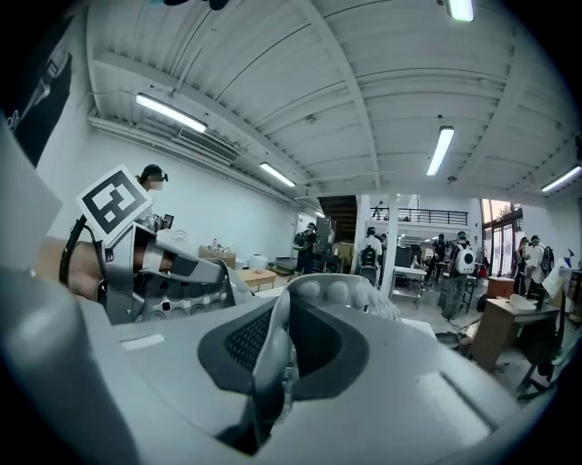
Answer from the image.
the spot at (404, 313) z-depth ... 72.1 in
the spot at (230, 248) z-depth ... 119.0 in
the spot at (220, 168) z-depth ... 100.7 in
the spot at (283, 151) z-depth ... 96.7 in
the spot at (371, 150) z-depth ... 71.4 in
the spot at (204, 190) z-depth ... 105.3 in
